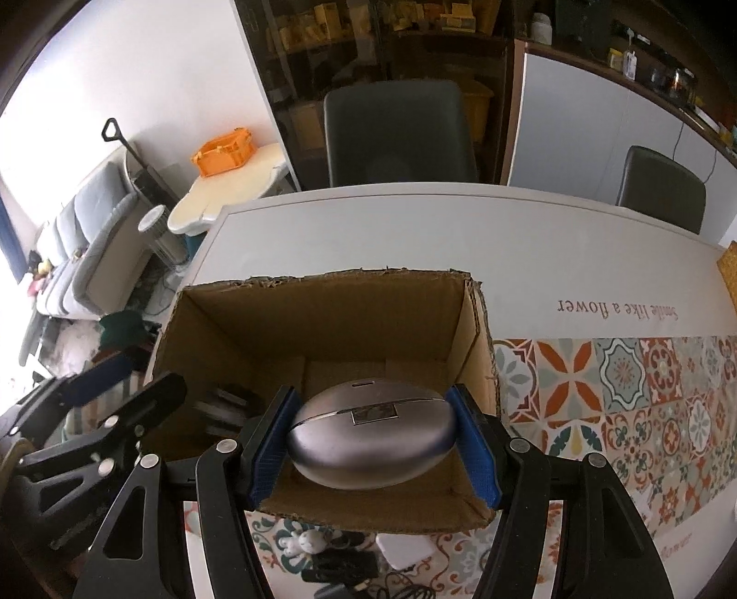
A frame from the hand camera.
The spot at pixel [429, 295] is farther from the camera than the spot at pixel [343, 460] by 104 mm.
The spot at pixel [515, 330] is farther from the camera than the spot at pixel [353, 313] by 92 mm.
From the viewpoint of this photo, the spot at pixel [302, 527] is 227 mm away.
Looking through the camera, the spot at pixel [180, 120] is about 994 mm away.
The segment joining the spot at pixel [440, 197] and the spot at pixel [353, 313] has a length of 319 mm.
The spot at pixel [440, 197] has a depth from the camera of 430 mm.
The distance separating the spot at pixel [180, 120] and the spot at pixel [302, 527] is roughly 1795 mm.
